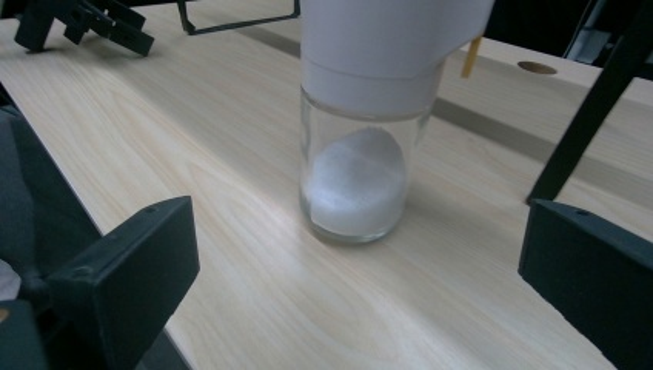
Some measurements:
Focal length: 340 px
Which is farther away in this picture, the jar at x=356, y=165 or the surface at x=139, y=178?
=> The surface at x=139, y=178.
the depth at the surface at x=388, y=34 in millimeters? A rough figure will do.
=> 115 mm.
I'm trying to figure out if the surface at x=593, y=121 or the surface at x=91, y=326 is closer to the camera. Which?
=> The surface at x=91, y=326.
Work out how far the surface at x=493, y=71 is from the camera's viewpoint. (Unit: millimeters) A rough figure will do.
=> 436 mm.
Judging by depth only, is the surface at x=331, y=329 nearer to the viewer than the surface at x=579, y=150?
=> Yes.
